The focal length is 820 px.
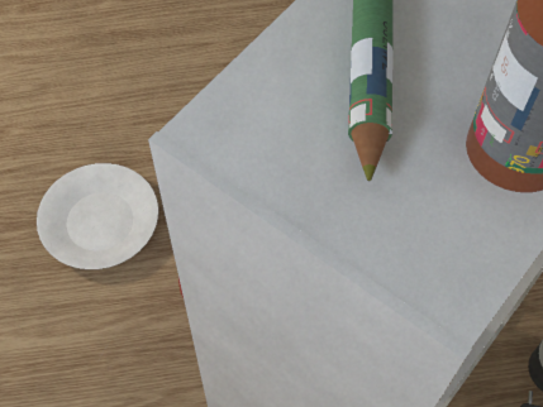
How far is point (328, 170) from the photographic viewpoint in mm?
352

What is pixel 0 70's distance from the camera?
3.563ft

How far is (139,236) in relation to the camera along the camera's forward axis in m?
0.944

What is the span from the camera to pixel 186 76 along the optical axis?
3.547 ft

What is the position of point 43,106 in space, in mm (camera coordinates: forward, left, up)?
(1056, 296, 126)

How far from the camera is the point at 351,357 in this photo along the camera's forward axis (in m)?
0.387

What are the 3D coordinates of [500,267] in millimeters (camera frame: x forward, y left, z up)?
(329, -91, -25)

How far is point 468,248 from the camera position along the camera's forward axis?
0.333 meters

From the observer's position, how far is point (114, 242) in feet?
3.123

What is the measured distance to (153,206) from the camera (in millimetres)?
959
